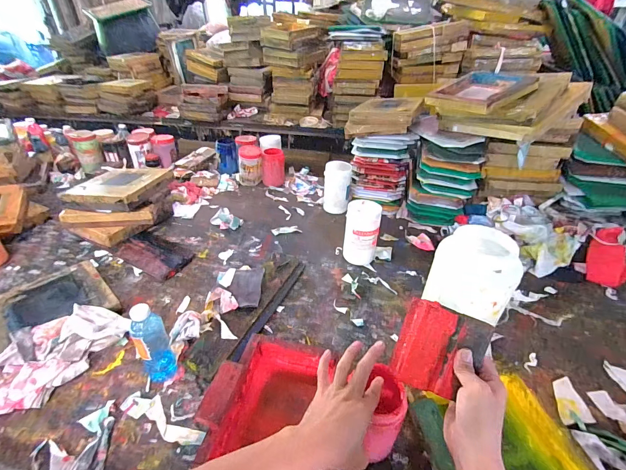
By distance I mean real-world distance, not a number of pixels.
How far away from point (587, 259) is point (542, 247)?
127mm

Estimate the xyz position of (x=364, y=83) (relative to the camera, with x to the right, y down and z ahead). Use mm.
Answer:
(278, -840, 1729)

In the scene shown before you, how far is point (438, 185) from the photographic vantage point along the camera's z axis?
1093 mm

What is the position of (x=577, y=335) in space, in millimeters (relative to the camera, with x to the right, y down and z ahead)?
(614, 233, 763)

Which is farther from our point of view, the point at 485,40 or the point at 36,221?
the point at 485,40

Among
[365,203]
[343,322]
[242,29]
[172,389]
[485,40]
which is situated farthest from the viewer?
[242,29]

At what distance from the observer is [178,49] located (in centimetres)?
208.6

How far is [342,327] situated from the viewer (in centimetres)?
76.5

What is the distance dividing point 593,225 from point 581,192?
13.5 cm

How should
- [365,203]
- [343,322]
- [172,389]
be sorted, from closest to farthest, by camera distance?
[172,389], [343,322], [365,203]

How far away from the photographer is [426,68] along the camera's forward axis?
1.786 meters

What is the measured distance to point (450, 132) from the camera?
105.6 cm

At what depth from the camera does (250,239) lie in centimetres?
103.3

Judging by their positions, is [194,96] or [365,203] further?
[194,96]

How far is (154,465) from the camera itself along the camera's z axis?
0.524 m

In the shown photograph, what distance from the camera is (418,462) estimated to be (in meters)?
0.543

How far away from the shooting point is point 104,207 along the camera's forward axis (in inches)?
38.32

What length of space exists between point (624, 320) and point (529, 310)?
0.682 ft

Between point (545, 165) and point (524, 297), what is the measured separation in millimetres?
490

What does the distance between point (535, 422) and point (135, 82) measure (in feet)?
8.982

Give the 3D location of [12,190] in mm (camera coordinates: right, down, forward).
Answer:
(-1078, -160, 1066)

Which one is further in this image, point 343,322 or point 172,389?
point 343,322

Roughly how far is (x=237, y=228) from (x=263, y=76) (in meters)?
1.403
